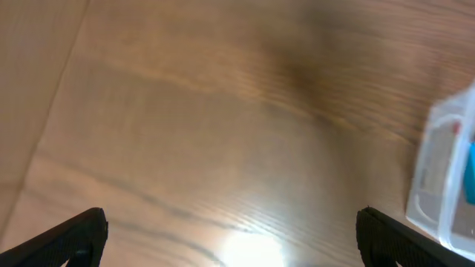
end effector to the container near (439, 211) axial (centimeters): 10.9
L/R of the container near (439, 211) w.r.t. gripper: right
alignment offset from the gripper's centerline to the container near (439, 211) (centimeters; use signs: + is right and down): 20.1, 10.2
